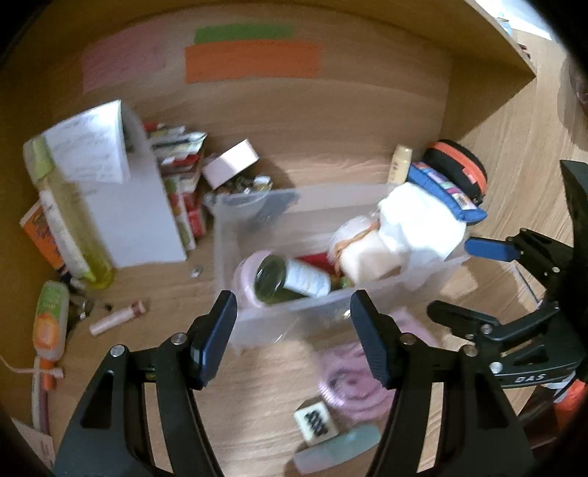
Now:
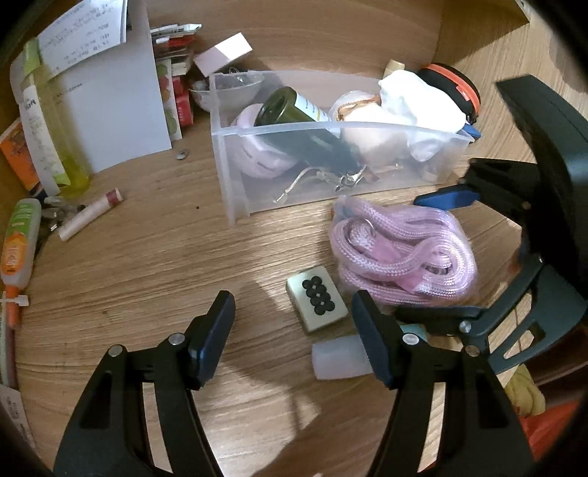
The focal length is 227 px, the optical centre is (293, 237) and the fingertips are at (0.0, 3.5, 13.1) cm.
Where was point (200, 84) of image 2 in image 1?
[209, 196]
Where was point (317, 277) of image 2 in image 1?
[316, 411]
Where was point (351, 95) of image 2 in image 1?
[349, 226]
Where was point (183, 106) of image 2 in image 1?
[195, 219]
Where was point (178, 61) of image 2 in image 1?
[186, 178]
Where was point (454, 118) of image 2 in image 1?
[451, 235]
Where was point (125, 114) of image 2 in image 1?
[141, 227]
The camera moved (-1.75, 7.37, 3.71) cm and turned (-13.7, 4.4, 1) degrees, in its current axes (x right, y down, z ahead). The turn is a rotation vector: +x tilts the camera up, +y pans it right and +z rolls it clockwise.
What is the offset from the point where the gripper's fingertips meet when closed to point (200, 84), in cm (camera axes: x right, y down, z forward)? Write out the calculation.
Match in image 1: (209, 196)
Lens distortion: too large to triangulate
Depth by eye ≈ 21.7 cm
Right of the camera ≈ -11.7 cm
Down from the camera ≈ -19.1 cm
From the fingertips = (right, down, depth) - fingertips = (-11.7, -19.1, 21.7) - (0.0, 3.5, 13.1) = (-11.7, -22.6, 8.6) cm
Would the fingertips close on that exact spot? no
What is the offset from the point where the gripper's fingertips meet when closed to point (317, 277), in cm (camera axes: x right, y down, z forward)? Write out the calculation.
Match in image 1: (316, 411)
Lens distortion: too large to triangulate
Depth by eye ≈ 13.7 cm
Right of the camera = (x - centre x) * depth / focal length = (317 - 293) * 13.7 / 227 = 1.4 cm
Down from the camera = (y - centre y) * depth / focal length = (277 - 237) * 13.7 / 227 = 2.4 cm
From the fingertips = (right, down, depth) - fingertips = (1.4, 2.4, 13.7) - (0.0, 3.5, 13.1) = (1.4, -1.1, 0.6) cm
Would the fingertips close on that exact spot? maybe
